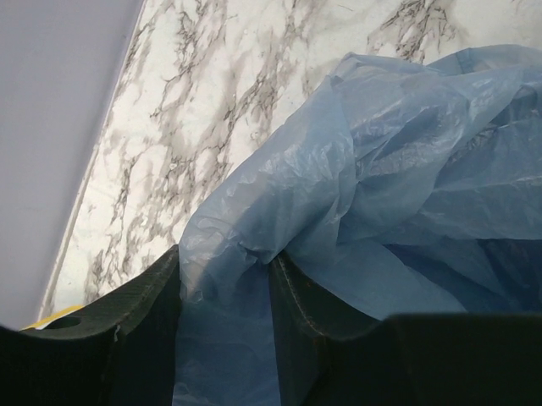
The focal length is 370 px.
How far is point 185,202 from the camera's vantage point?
465 mm

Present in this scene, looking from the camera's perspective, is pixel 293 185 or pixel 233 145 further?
pixel 233 145

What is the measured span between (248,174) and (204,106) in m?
0.373

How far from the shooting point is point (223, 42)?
46.1 centimetres

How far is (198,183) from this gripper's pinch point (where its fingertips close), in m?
0.323

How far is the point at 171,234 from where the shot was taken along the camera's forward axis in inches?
18.51

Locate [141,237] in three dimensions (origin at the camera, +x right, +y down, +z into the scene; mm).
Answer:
(-177, 47, 490)

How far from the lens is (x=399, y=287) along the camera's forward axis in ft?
0.496

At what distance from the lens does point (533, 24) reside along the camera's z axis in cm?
33.6

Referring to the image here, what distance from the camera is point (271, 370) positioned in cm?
14.8

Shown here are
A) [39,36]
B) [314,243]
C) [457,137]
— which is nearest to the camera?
[457,137]

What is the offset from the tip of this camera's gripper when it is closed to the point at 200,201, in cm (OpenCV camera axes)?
(-7.2, -2.2, 30.8)

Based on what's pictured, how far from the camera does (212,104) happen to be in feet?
1.511

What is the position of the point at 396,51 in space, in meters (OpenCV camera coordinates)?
(0.126, -0.153, 0.379)

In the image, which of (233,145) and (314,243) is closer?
(314,243)

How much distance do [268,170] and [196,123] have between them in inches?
14.84

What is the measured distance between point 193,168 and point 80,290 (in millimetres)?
264

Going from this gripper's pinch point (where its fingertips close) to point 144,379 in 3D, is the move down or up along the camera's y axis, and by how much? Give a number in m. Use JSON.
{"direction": "down", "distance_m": 0.018}

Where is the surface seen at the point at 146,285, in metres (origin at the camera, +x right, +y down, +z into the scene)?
(-0.034, 0.023, 0.098)

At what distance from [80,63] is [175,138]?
173 mm

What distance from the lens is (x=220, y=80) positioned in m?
0.458

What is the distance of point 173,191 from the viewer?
0.474 metres

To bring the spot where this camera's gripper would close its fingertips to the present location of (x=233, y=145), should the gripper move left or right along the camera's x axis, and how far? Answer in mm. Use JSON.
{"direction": "left", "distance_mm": 29}

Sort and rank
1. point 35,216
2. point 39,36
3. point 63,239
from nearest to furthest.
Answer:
1. point 39,36
2. point 35,216
3. point 63,239

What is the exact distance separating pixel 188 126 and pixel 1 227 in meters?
0.292

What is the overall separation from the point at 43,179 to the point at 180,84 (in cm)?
24.0

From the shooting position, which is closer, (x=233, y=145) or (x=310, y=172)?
(x=310, y=172)
